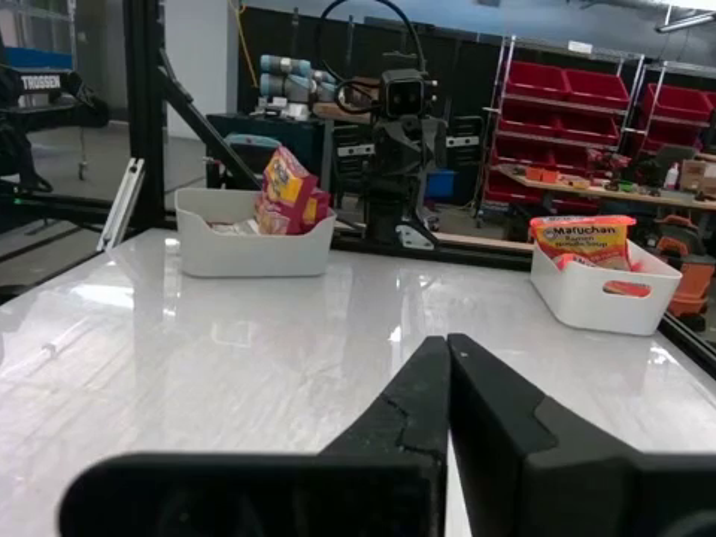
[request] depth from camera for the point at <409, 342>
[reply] 49.6 centimetres
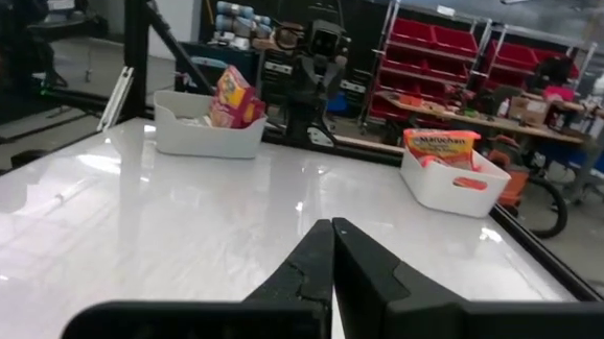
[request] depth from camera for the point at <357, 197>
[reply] 56.8 centimetres
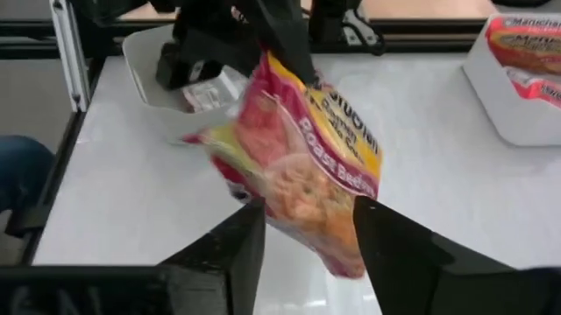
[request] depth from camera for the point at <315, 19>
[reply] 45.1 centimetres
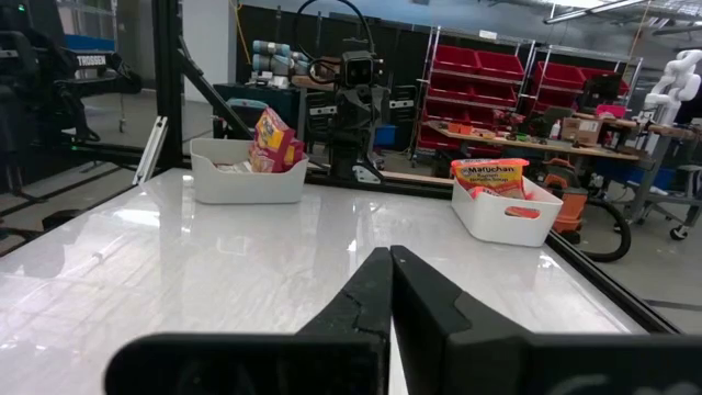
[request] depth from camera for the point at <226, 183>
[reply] 57.0 centimetres
